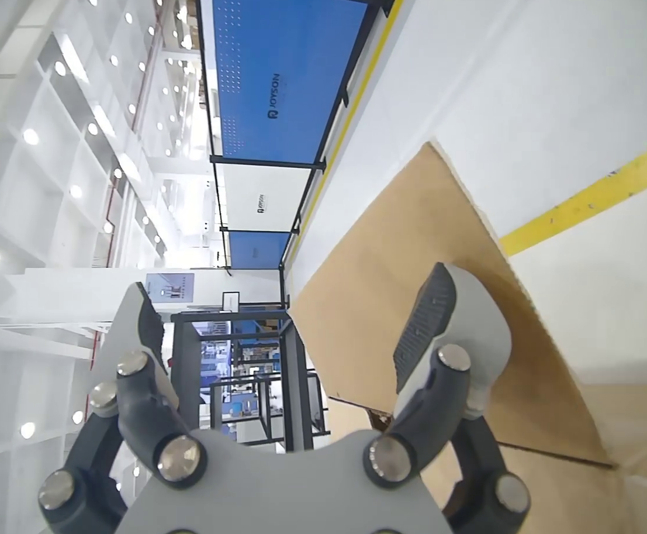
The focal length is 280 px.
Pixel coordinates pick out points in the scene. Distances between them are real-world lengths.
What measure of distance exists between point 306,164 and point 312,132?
336 mm

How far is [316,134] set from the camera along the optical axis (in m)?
2.358

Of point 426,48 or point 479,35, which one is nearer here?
point 479,35

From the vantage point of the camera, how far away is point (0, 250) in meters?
3.035

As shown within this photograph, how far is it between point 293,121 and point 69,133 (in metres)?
4.142

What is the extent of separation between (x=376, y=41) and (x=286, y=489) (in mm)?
2285

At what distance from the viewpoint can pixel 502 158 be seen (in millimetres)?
972

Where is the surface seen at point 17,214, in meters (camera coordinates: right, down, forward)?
(-4.054, -0.670, 3.230)

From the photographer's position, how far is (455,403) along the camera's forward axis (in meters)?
0.072

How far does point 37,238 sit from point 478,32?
5.378 metres

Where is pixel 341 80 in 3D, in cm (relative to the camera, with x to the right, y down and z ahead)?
(13.0, -133.9, 197.4)

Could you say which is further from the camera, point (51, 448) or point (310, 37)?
point (51, 448)

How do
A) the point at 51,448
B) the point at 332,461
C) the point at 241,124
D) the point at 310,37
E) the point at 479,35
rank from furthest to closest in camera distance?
the point at 51,448, the point at 241,124, the point at 310,37, the point at 479,35, the point at 332,461

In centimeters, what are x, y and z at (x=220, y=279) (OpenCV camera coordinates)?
(-138.4, 20.6, 367.5)

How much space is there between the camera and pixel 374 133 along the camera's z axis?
5.917 feet

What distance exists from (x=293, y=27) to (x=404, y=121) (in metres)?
0.951

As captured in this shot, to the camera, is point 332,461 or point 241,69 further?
point 241,69

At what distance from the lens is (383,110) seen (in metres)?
1.715

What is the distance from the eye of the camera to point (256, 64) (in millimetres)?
1775

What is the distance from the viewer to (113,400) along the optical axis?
72 mm

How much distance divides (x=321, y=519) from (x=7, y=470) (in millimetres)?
5290

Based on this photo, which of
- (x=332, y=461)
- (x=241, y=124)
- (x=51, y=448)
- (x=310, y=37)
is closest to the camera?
(x=332, y=461)

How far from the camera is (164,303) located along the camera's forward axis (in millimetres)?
3444
